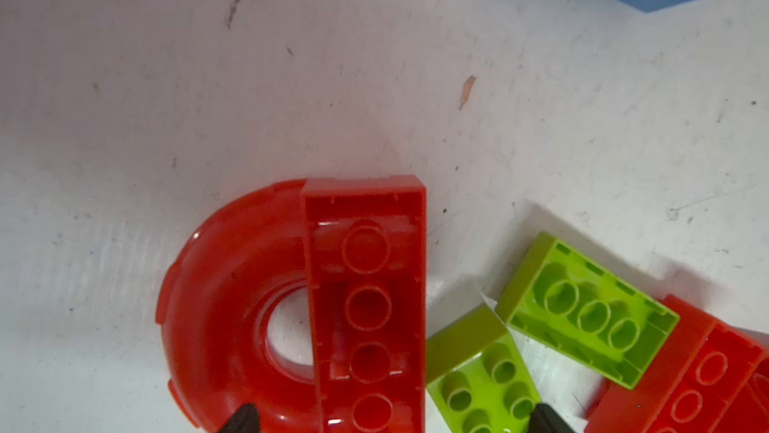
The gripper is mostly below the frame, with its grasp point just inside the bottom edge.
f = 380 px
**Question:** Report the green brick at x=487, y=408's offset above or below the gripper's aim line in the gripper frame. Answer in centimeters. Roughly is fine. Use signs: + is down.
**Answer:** 2

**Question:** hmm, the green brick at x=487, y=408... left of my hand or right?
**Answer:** right

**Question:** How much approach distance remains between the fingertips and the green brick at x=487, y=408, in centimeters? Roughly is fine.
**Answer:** 2

